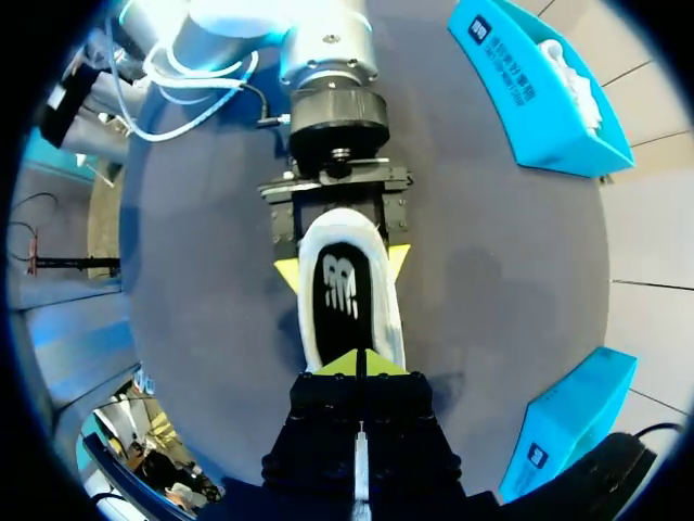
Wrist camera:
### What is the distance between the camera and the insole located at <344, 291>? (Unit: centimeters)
From the lens, the insole located at <344, 291> is about 20.6 cm away.

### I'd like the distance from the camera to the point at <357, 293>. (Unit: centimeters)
The depth of the point at <357, 293> is 20.8 cm.

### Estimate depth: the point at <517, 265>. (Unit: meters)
From the viewpoint of this photo, the point at <517, 265> is 0.264 m away.

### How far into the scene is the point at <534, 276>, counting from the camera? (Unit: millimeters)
The estimated depth of the point at <534, 276> from the camera is 268 mm.

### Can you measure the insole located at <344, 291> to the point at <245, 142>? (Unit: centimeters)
As the crow flies, the insole located at <344, 291> to the point at <245, 142> is 21.9 cm.

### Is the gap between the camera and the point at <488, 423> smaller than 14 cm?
no

